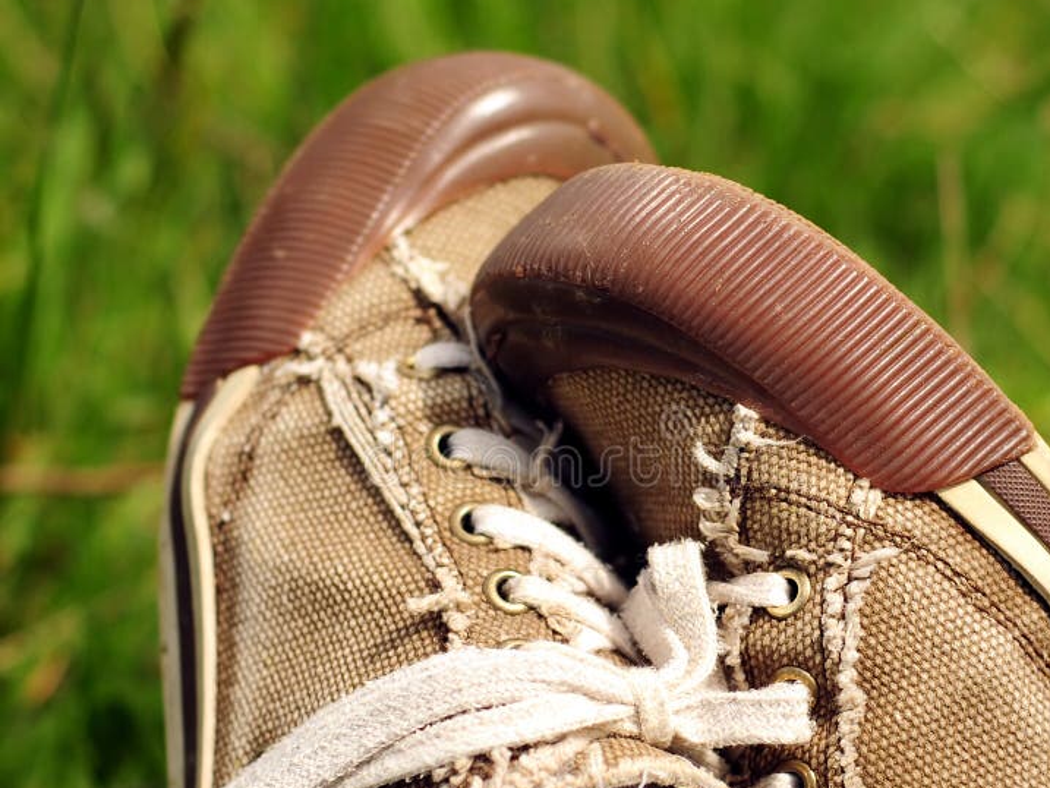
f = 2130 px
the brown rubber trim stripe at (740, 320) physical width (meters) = 0.033
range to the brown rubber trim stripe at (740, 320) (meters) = 0.361
